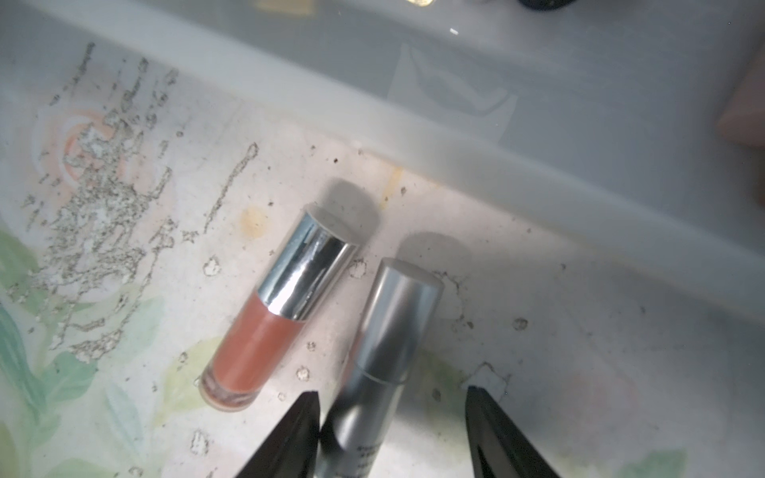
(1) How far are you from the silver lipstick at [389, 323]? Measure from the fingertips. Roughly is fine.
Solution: 3 cm
